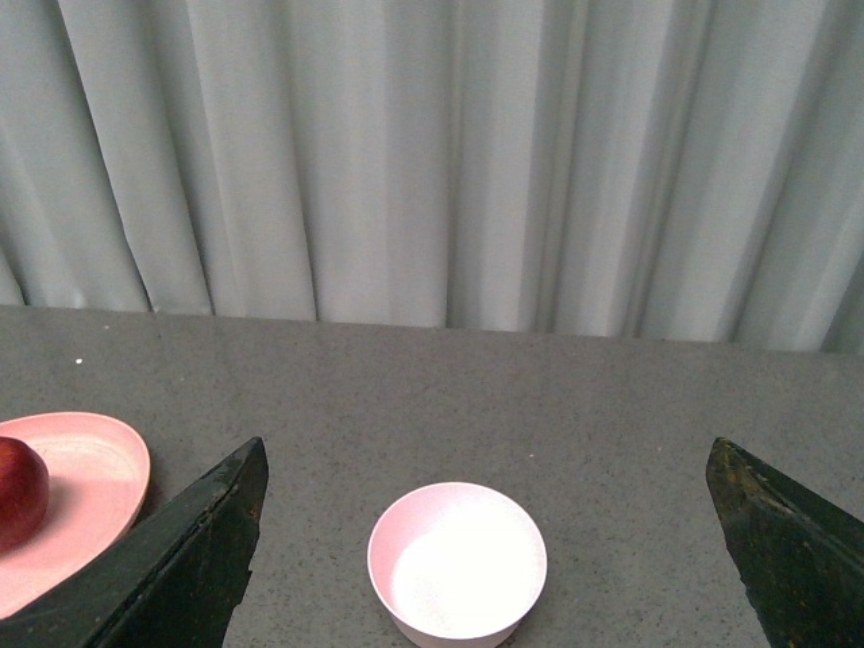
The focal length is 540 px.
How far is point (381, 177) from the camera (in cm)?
61.8
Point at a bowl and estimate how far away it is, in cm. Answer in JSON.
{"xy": [456, 563], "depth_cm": 41.1}
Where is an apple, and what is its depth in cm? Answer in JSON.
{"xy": [20, 490], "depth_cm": 40.4}
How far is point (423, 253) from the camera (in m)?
0.670
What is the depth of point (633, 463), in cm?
50.6
